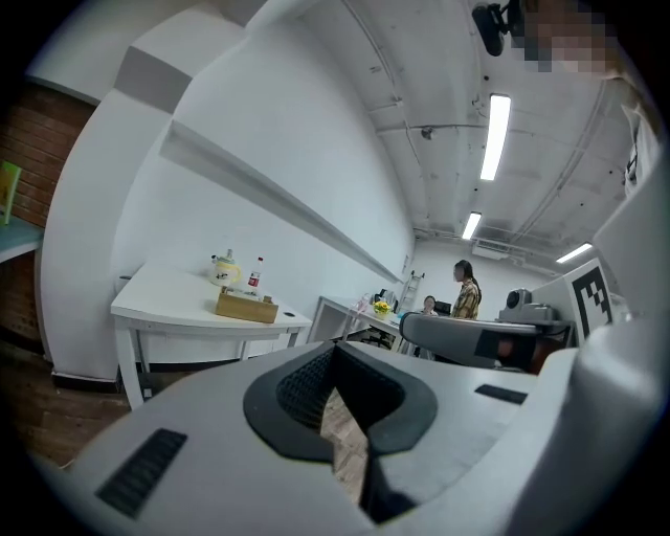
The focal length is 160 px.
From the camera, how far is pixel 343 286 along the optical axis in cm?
214.1

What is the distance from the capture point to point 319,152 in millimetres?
1117

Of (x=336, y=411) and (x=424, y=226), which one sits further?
(x=424, y=226)

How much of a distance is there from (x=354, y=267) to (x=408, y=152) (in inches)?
76.23

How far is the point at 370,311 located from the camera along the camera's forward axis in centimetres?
164.3

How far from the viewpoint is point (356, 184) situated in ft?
5.260

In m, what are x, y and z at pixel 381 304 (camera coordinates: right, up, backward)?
(0.467, -0.368, -1.500)

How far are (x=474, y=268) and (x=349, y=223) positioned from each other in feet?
13.972

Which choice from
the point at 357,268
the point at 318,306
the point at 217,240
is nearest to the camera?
the point at 217,240

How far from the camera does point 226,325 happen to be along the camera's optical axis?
45.9 centimetres

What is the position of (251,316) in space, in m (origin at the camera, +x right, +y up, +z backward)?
(-0.309, -0.187, -0.540)

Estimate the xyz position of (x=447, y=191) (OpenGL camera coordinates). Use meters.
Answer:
(2.215, 1.486, -2.531)

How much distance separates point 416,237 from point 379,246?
9.568 feet

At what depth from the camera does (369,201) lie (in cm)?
188.4

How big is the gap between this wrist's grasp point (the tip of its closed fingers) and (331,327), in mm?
2156

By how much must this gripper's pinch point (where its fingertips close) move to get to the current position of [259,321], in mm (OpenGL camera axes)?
(-298, -160, -450)

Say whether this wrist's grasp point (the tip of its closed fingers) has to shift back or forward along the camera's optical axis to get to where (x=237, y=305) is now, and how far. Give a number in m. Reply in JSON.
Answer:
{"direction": "forward", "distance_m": 0.394}

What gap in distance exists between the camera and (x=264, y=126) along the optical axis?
0.728 m

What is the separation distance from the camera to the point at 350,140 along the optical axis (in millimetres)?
1363

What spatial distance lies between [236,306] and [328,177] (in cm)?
122.5

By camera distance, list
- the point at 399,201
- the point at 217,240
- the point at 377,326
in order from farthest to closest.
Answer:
the point at 399,201 > the point at 377,326 > the point at 217,240

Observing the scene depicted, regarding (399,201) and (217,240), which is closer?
(217,240)

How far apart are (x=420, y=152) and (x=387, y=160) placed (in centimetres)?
56.1

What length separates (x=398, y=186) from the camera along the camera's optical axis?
103.85 inches

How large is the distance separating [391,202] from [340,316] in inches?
79.34

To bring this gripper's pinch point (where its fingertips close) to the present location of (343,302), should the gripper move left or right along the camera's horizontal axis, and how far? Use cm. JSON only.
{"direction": "right", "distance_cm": 10.7}

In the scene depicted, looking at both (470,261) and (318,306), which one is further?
(470,261)
